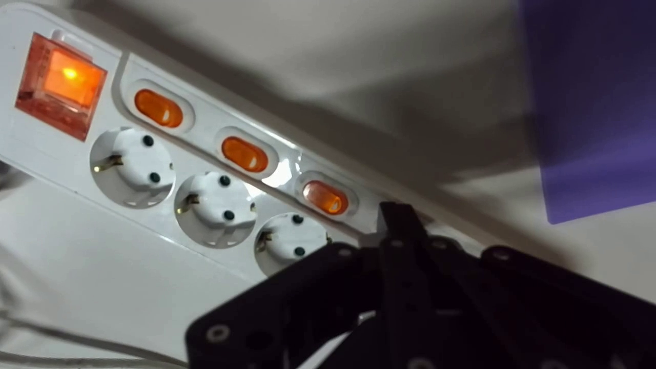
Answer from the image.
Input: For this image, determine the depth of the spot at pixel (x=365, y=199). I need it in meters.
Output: 0.176 metres.
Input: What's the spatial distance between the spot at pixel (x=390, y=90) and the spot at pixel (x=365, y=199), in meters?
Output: 0.060 metres.
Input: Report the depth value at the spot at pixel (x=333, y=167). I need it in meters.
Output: 0.172 metres.
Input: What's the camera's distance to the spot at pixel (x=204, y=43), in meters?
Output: 0.190 metres.
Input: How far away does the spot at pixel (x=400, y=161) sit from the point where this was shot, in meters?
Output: 0.205 metres.
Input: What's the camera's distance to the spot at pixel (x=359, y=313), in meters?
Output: 0.125 metres.
